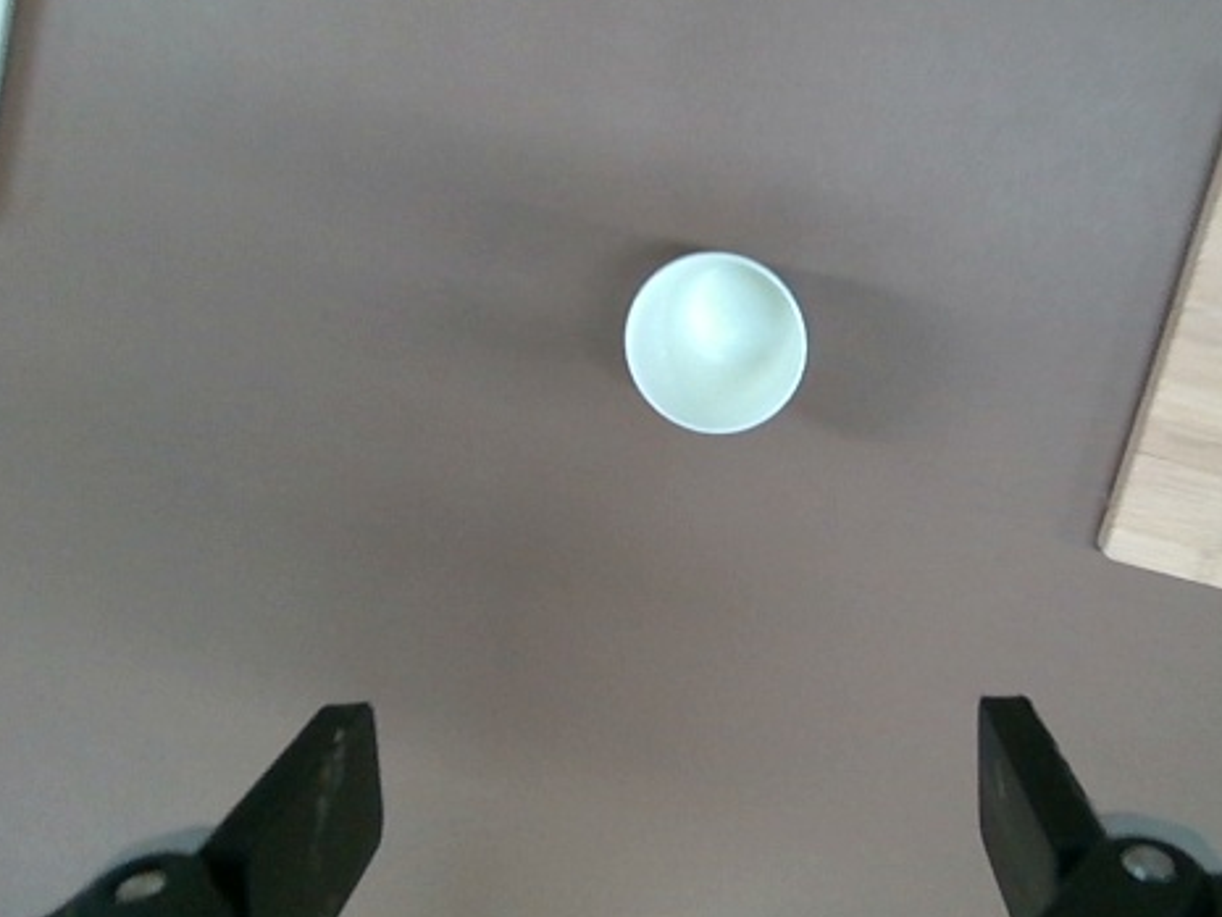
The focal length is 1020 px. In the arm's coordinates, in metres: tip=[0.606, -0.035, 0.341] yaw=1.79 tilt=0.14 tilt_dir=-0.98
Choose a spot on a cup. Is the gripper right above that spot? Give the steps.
Cup: pixel (718, 337)
Where the gripper would land: (802, 363)
Offset right in the picture: about -0.042 m
Offset up in the picture: about 0.007 m
Picture right, in the arm's axes = (cos(yaw), sin(yaw)) = (cos(1.79), sin(1.79)) = (-0.217, 0.976)
Picture up, in the arm's axes = (-sin(yaw), cos(yaw)) = (-0.976, -0.217)
Move = offset right * picture right + offset up * picture up = -0.042 * (-0.217, 0.976) + 0.007 * (-0.976, -0.217) = (0.002, -0.043) m
Goal = tip + move = (0.606, -0.035) + (0.002, -0.043) = (0.608, -0.078) m
Length of the move = sqrt(0.002^2 + (-0.043)^2) = 0.043 m
Lined up (within 0.02 m)? 0.043 >= 0.02, so no
